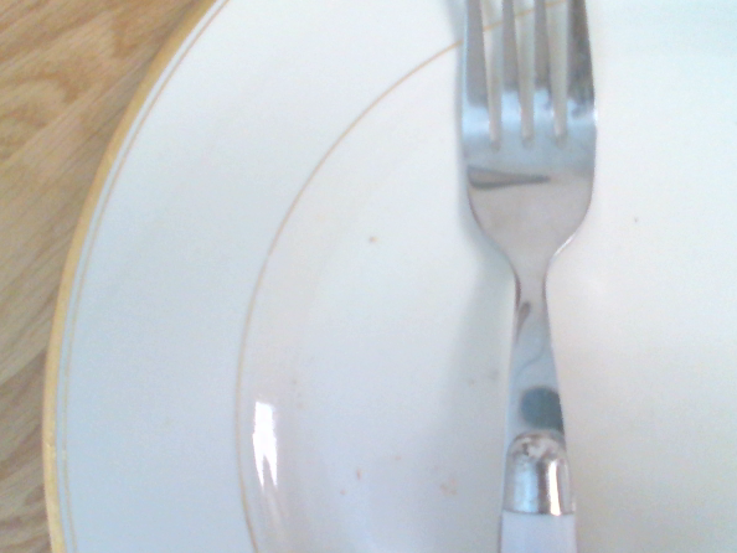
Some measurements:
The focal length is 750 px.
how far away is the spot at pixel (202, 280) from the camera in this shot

Roughly 0.166 meters.

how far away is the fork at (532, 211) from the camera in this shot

Roughly 0.164 meters.

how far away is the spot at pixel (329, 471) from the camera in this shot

Roughly 0.169 meters.

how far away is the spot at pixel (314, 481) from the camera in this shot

Roughly 0.168 meters.

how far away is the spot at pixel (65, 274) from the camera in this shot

Roughly 0.169 meters.

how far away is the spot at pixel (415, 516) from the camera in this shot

Roughly 0.170 meters.

